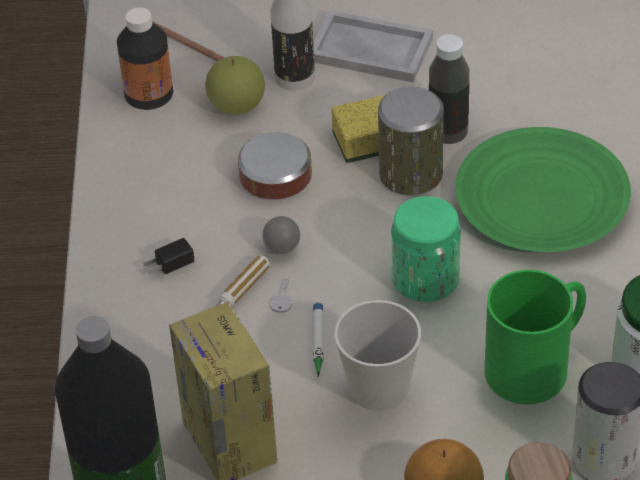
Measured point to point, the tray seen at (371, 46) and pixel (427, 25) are 0.08 m apart.
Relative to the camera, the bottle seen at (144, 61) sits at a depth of 2.37 m.
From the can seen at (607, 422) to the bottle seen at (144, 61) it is 0.75 m.
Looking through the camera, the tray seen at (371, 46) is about 2.49 m away.
